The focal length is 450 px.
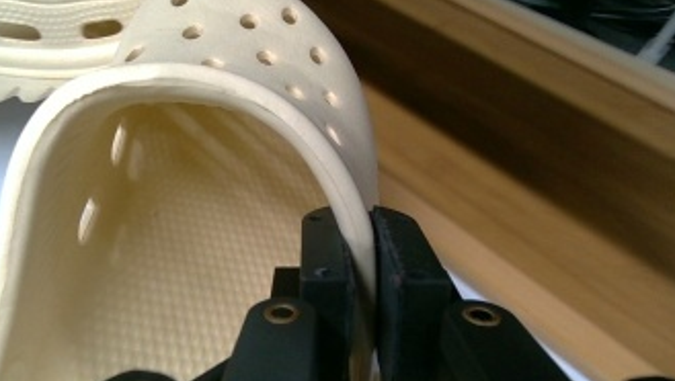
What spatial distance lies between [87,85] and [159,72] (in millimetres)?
15

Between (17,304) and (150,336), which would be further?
(150,336)

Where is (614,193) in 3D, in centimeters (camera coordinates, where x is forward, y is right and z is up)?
(26.4, 15.8, -0.2)

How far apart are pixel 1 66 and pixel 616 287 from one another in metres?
0.318

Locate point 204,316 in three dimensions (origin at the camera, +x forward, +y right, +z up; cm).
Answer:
(16.6, -5.1, -4.8)

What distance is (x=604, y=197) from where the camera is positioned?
262 millimetres

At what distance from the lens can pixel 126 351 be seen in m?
0.156

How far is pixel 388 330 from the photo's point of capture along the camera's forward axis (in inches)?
3.15

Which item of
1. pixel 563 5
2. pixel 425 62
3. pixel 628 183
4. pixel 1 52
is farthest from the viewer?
pixel 563 5

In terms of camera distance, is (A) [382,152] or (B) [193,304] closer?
(B) [193,304]

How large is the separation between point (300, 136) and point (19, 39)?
0.186 m

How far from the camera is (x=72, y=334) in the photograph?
15.1 cm

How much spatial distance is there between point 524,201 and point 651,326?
0.273 feet

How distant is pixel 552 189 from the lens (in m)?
0.263

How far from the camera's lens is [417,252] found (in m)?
0.083

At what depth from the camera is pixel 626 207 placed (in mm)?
258

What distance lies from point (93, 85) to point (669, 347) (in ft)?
0.826

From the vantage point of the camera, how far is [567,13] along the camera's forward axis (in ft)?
5.259

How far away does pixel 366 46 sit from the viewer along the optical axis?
338 millimetres

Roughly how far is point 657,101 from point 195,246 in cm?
31.7

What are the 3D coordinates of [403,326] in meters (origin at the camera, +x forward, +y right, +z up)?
(0.075, 0.011, -0.023)

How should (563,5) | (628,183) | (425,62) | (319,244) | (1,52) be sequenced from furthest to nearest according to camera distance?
(563,5)
(425,62)
(628,183)
(1,52)
(319,244)

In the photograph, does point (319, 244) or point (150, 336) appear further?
point (150, 336)
